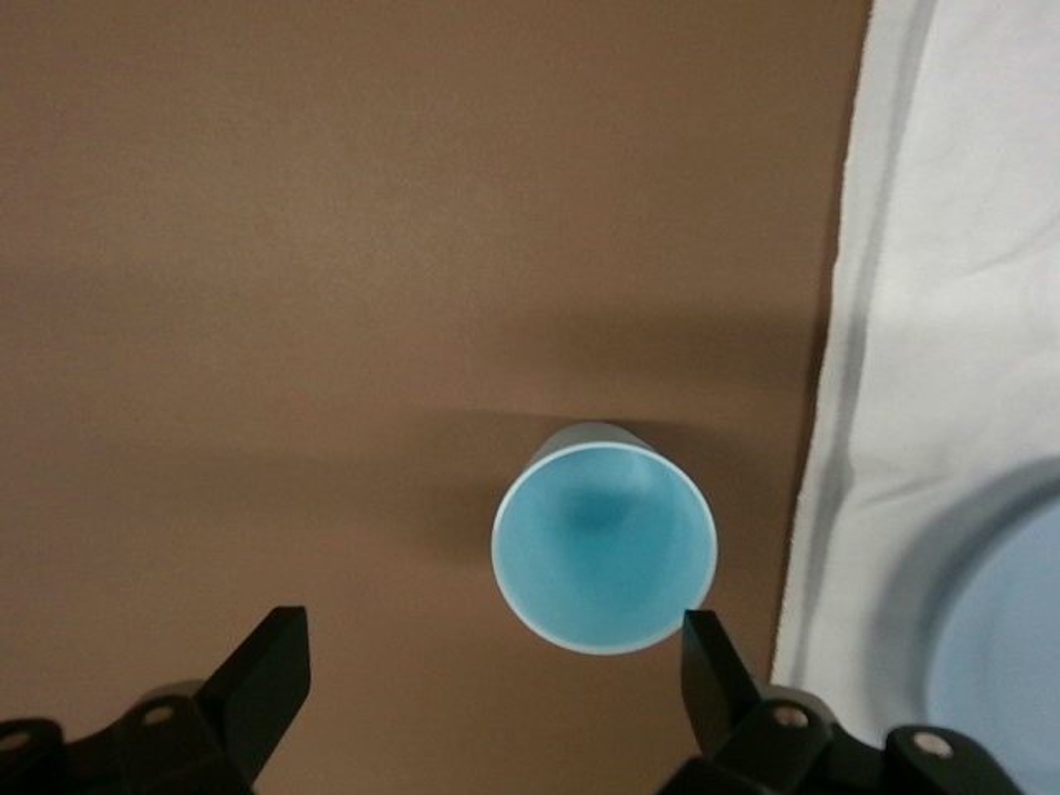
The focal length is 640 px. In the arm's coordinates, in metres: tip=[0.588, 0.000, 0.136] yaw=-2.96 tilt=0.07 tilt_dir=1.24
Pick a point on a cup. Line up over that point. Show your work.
Cup: pixel (605, 539)
Spot straight below the gripper: (512, 549)
Gap right in the picture ≈ 0.038 m
Gap up in the picture ≈ -0.019 m
Picture right, in the arm's axes = (cos(yaw), sin(yaw)) = (cos(-2.96), sin(-2.96)) = (-0.984, -0.181)
Picture up, in the arm's axes = (-sin(yaw), cos(yaw)) = (0.181, -0.984)
Move = gap right × picture right + gap up × picture up = 0.038 × (-0.984, -0.181) + (-0.019) × (0.181, -0.984) = (-0.041, 0.012) m
New position = tip + move = (0.588, 0.000) + (-0.041, 0.012) = (0.547, 0.012) m
Distance to move = √((-0.041)² + 0.012²) = 0.043 m
Lined up before moving (within 0.02 m)? 0.043 ≥ 0.02, so no
